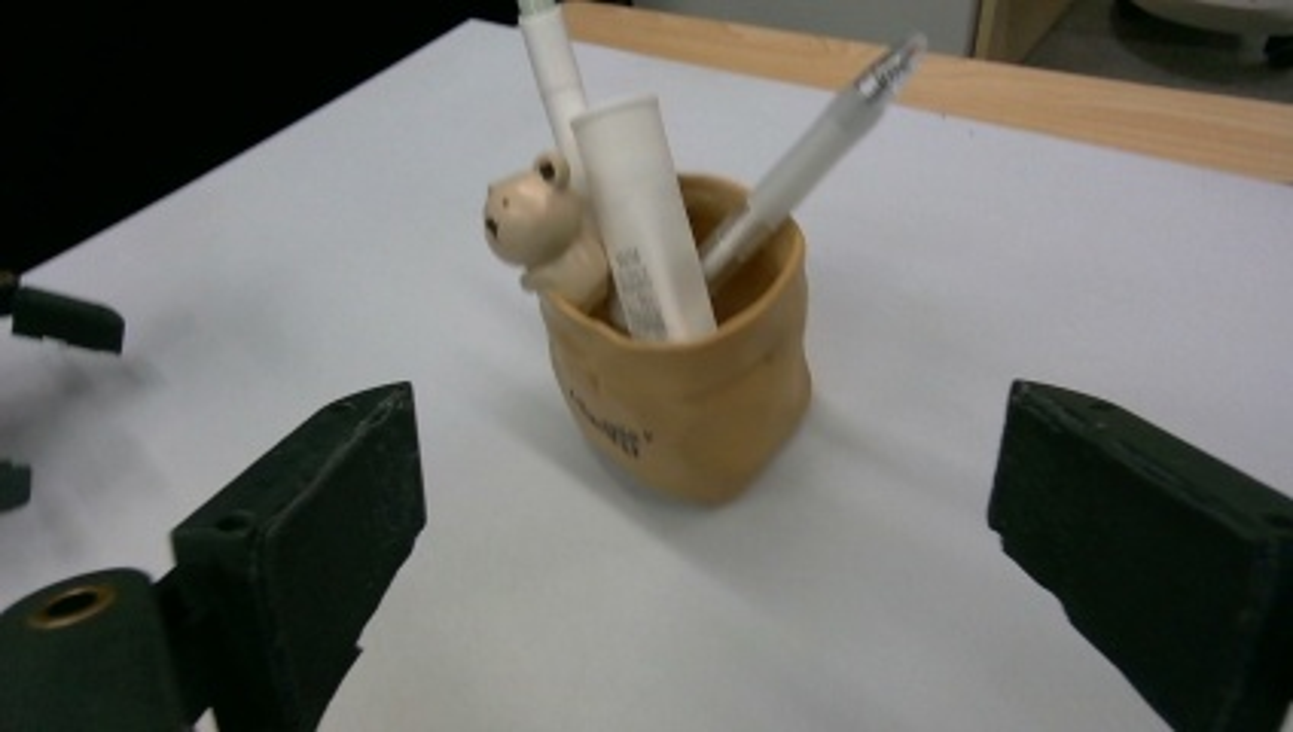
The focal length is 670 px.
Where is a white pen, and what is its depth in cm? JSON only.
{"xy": [855, 111], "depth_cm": 14.8}
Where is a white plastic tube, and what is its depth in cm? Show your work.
Position in the image: (635, 190)
Edge pixels: (602, 233), (685, 212)
Apparent size = sqrt((685 - 602)**2 + (233 - 212)**2) = 86 px
Real size ~ 2.2 cm
Depth = focal length * real size / apparent size = 670 * 2.2 / 86 = 17.1 cm
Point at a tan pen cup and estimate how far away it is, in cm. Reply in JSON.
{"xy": [687, 410], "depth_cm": 17.4}
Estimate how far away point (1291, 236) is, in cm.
23.8
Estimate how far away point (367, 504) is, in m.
0.077
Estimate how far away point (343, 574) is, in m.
0.072
